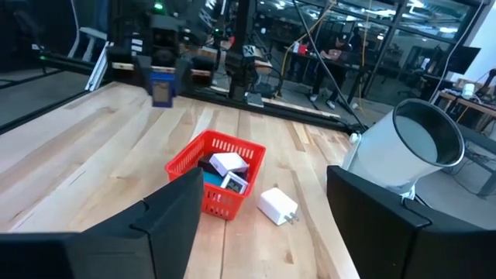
Up or down, and how much, to bring the fingers in line with the white charger at (x=277, y=206) in the wrist camera picture?
(1) 15.8 cm up (2) 15.8 cm down
-> 2
Tool tip moves 40 cm along its heading. Still short of the white charger at (x=277, y=206) afterwards?
(1) No (2) Yes
-> 1
How far left/right must the TCP travel to sit in line with the white charger at (x=277, y=206)?
(1) 3.3 cm left (2) 3.3 cm right
-> 2
